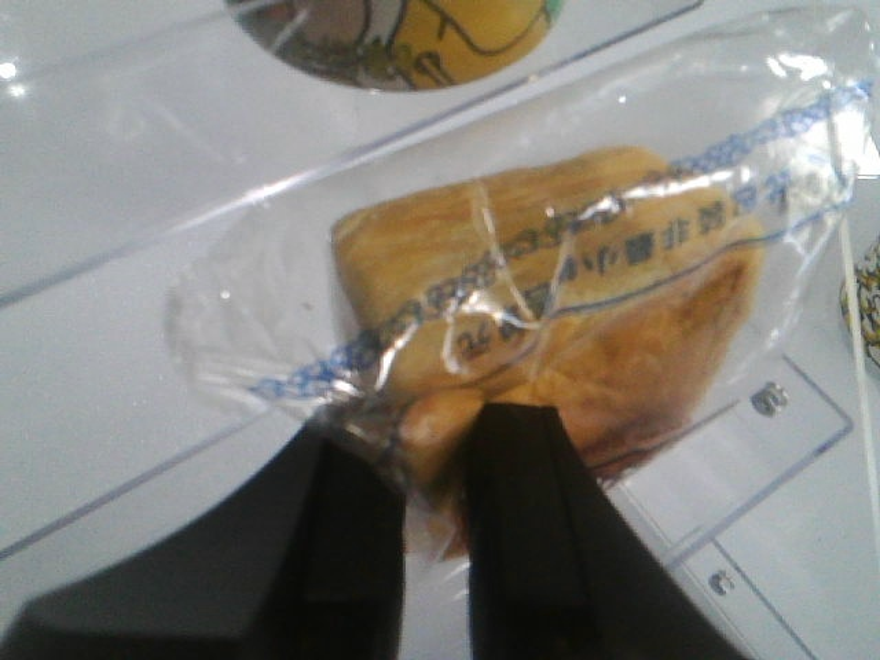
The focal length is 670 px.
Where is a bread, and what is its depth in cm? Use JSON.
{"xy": [582, 285], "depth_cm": 13.7}
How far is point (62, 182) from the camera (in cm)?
35.0
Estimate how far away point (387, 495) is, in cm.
9.0
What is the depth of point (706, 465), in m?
0.286
